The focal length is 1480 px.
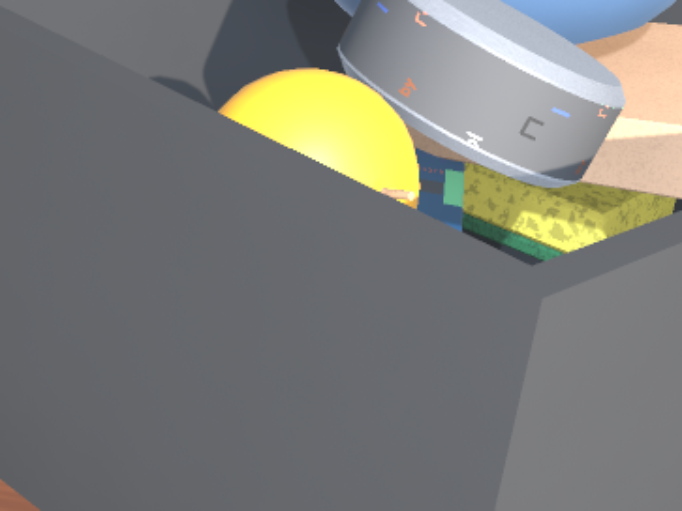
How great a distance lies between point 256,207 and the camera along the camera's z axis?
0.302 meters

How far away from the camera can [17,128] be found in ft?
1.158

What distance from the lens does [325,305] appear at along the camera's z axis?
0.294m

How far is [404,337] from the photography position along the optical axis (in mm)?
281

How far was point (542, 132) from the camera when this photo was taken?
41.7 centimetres

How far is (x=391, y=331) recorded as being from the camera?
0.930 feet

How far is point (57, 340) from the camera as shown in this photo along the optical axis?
0.361 metres
